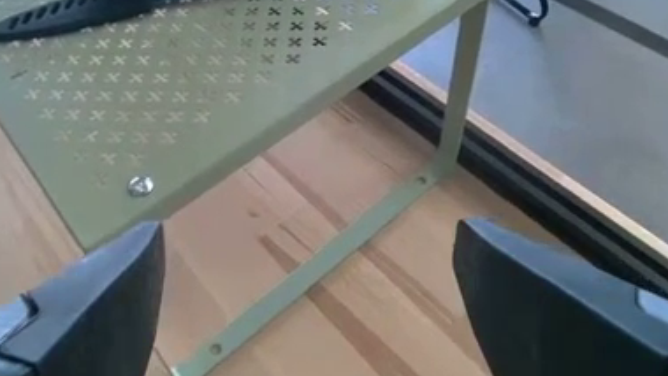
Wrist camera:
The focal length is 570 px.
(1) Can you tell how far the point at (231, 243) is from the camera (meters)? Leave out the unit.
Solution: 0.365
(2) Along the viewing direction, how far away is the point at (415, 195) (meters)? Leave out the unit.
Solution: 0.386
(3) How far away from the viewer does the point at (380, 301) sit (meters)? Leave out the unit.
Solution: 0.344
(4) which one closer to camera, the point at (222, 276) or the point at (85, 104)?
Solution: point at (85, 104)
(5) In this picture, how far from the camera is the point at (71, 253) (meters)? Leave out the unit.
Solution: 0.359
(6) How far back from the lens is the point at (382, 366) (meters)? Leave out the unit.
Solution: 0.323
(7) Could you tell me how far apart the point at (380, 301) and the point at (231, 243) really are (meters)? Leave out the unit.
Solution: 0.100
